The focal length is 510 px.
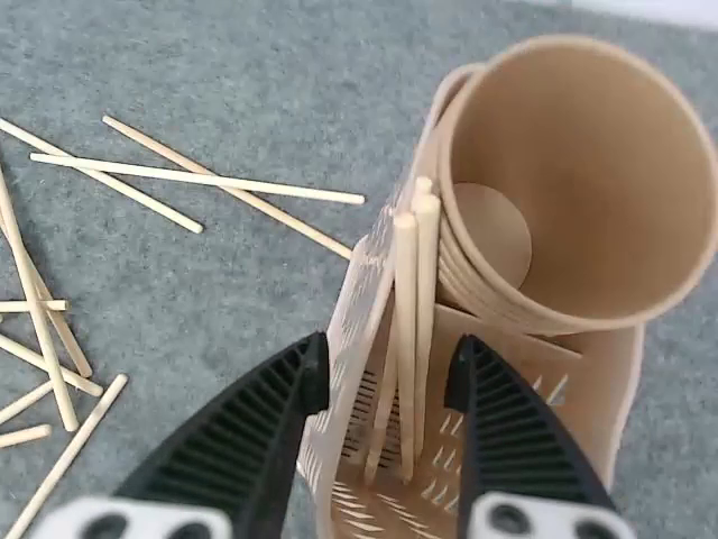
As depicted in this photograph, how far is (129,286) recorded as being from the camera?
0.283 m

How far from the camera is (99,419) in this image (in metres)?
0.264

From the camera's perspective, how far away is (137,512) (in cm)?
7.4

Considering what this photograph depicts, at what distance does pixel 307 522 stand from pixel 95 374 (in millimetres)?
137

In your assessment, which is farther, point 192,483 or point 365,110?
point 365,110

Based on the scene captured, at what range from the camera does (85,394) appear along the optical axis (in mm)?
269

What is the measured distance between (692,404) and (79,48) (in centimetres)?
42.4

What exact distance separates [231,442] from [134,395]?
0.659 ft

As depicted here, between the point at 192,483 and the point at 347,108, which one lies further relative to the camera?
the point at 347,108

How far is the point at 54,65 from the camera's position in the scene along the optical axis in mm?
315

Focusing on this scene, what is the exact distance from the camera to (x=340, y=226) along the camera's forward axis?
0.982 ft

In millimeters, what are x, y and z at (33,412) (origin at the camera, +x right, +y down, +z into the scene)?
(-167, 76, 265)

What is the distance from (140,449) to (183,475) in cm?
20.4

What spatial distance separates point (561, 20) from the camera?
360mm

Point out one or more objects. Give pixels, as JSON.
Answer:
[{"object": "basket", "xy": [356, 293]}, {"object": "paper cups", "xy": [585, 167]}]

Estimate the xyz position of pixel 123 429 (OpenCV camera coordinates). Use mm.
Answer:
(-119, 84, 264)

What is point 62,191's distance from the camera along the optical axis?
29.4cm
